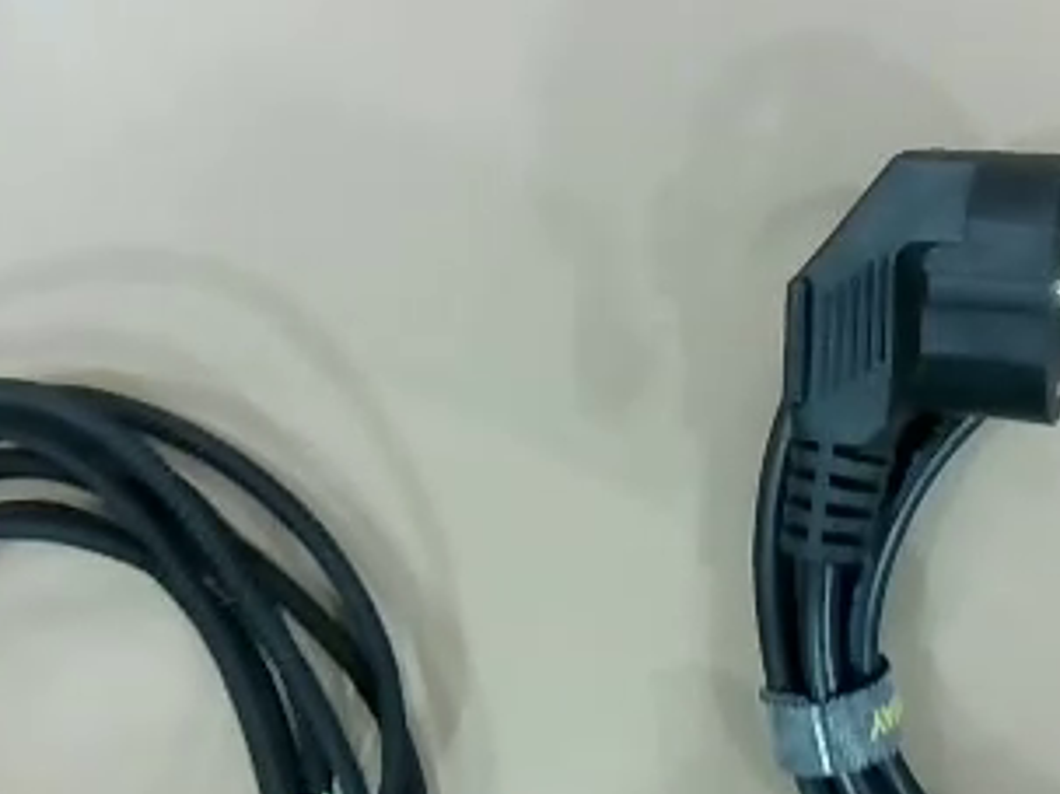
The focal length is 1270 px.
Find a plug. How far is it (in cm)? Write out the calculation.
Location: (939, 306)
Endpoints: (957, 150), (1007, 418)
Span in pixels = sqrt((1007 - 957)**2 + (418 - 150)**2) = 273 px
Actual span ~ 3.5 cm
Depth = focal length * actual span / span in pixels = 1270 * 3.5 / 273 = 16.3 cm
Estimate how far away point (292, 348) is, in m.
0.196
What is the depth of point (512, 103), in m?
0.183
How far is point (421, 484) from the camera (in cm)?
20.2
